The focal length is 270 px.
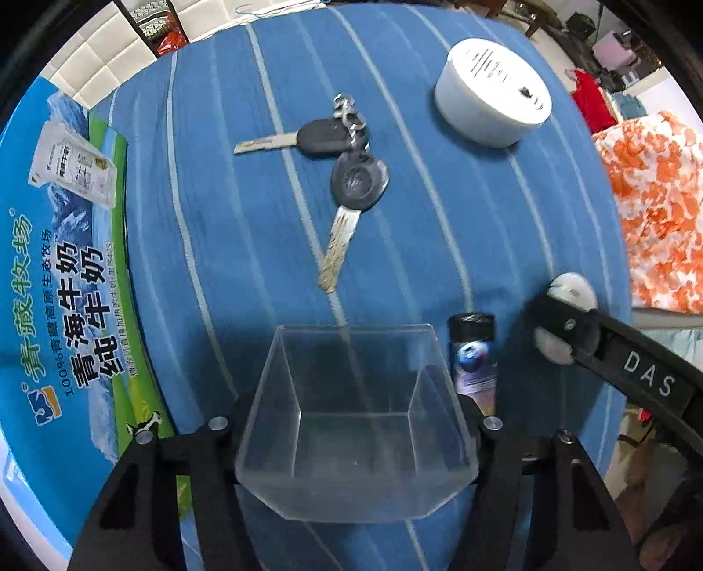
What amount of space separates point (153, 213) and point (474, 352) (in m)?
0.19

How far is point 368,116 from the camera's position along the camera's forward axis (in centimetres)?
12.5

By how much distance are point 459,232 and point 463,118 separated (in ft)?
0.21

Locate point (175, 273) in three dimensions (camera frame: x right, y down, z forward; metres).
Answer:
(-0.097, -0.013, 0.123)

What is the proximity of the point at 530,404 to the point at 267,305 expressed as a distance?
170 mm

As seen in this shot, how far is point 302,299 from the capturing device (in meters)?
0.13

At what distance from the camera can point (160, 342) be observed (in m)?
0.12

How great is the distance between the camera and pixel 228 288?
0.12m

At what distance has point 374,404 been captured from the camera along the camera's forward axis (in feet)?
0.44

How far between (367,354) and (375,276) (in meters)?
0.04

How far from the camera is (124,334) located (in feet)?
0.36

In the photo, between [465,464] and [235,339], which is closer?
[465,464]

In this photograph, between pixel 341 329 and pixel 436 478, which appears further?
pixel 341 329

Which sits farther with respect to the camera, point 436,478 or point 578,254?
point 578,254

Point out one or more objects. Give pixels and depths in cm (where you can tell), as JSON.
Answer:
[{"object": "blue table", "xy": [462, 229], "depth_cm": 13.0}, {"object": "clear box", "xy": [355, 421]}, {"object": "desk", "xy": [440, 219], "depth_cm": 12.9}, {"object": "keys", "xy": [347, 175], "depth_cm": 12.4}]

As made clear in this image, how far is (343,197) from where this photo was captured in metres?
0.12

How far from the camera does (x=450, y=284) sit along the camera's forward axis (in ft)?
0.43

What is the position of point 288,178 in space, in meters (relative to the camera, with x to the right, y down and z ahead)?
(-0.033, -0.061, 0.124)
